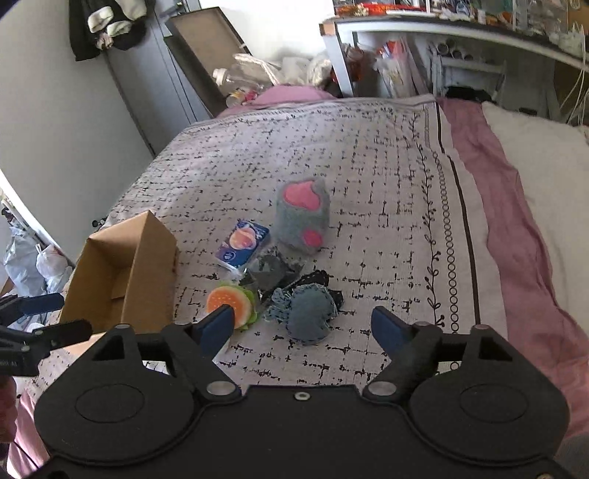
**Question:** Give me the range from the camera to point 253,38. (in inches) Round it. Number only.
**Answer:** 38

**Question:** Please tell me the depth of point 455,111 as seen from the camera. (in inches) Round it. Number only.
**Answer:** 20

**Question:** What depth does the camera see point 171,278 at in inches? Round it. Number only.
**Answer:** 15

